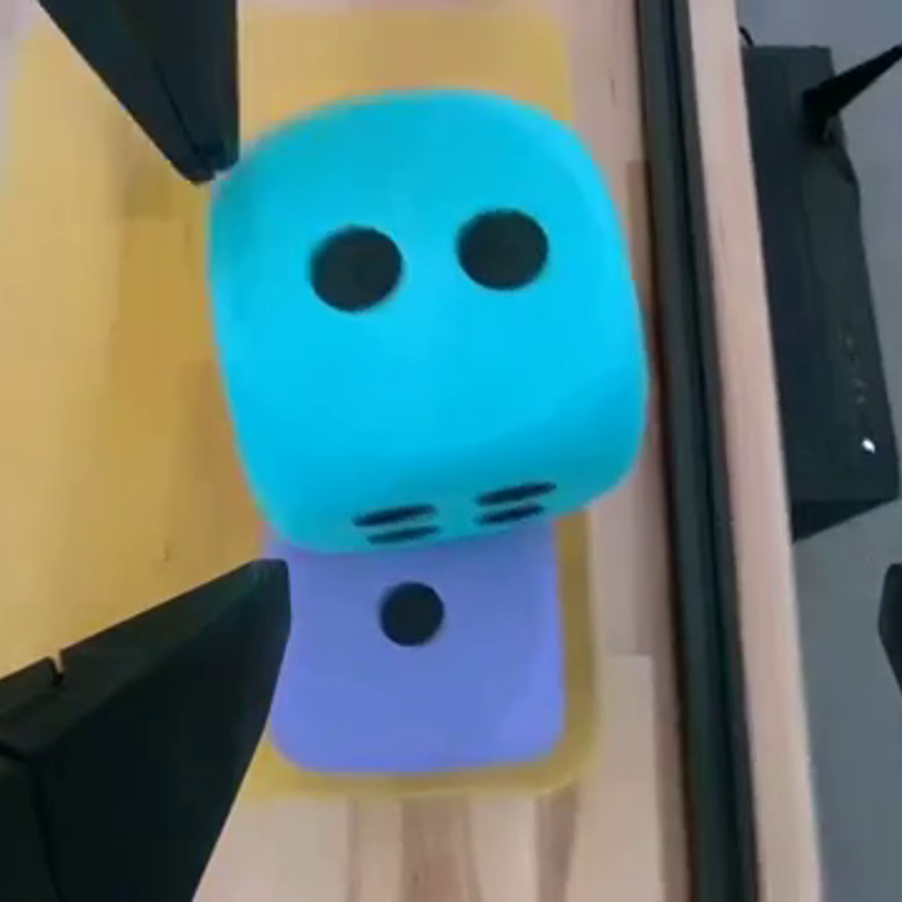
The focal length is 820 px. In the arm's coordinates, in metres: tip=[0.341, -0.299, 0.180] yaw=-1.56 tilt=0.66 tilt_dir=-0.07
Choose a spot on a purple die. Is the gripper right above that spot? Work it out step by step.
Purple die: pixel (419, 685)
Where the gripper would land: (530, 644)
Offset right in the picture ≈ -0.028 m
Offset up in the picture ≈ -0.011 m
Picture right, in the arm's axes = (cos(yaw), sin(yaw)) = (cos(-1.56), sin(-1.56)) = (0.011, -1.000)
Picture up, in the arm's axes = (-sin(yaw), cos(yaw)) = (1.000, 0.011)
Move = offset right * picture right + offset up * picture up = -0.028 * (0.011, -1.000) + (-0.011) * (1.000, 0.011) = (-0.011, 0.028) m
New position = tip + move = (0.341, -0.299) + (-0.011, 0.028) = (0.330, -0.271) m
Length of the move = sqrt((-0.011)^2 + 0.028^2) = 0.030 m
Lined up (within 0.02 m)? 0.030 >= 0.02, so no
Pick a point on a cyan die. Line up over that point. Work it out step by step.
Cyan die: pixel (429, 336)
Where the gripper would land: (530, 644)
Offset right in the picture ≈ -0.024 m
Offset up in the picture ≈ 0.048 m
Picture right, in the arm's axes = (cos(yaw), sin(yaw)) = (cos(-1.56), sin(-1.56)) = (0.011, -1.000)
Picture up, in the arm's axes = (-sin(yaw), cos(yaw)) = (1.000, 0.011)
Move = offset right * picture right + offset up * picture up = -0.024 * (0.011, -1.000) + 0.048 * (1.000, 0.011) = (0.048, 0.025) m
New position = tip + move = (0.341, -0.299) + (0.048, 0.025) = (0.389, -0.274) m
Length of the move = sqrt(0.048^2 + 0.025^2) = 0.054 m
Lined up already (within 0.02 m)? 0.054 >= 0.02, so no
